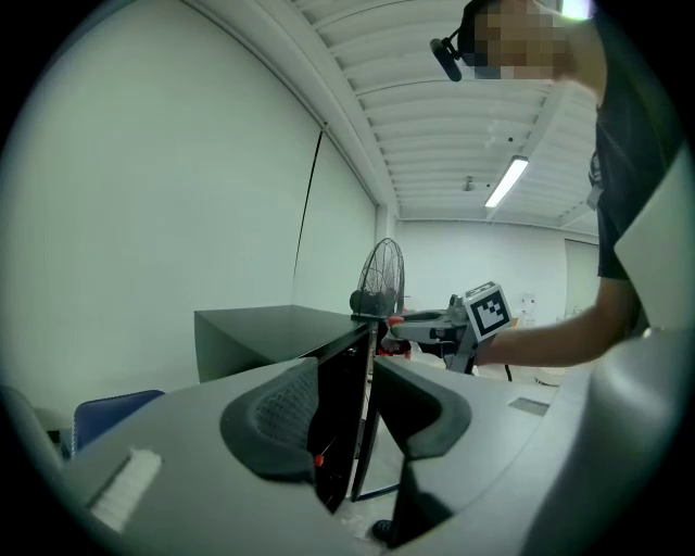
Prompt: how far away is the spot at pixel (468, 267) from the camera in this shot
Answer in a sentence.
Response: The spot at pixel (468, 267) sits 3.03 m from the camera.

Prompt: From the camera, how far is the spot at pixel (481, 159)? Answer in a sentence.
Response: The range from the camera to the spot at pixel (481, 159) is 1.55 m.

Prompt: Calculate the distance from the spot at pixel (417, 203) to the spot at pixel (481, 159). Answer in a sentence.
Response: The vector from the spot at pixel (417, 203) to the spot at pixel (481, 159) has a length of 1.65 m.

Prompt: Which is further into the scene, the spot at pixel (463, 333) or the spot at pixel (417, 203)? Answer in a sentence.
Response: Between the spot at pixel (463, 333) and the spot at pixel (417, 203), the object deeper in the scene is the spot at pixel (417, 203).

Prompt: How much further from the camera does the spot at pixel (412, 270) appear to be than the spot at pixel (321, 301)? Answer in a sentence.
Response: The depth gap between the spot at pixel (321, 301) and the farther spot at pixel (412, 270) is 1.94 m.

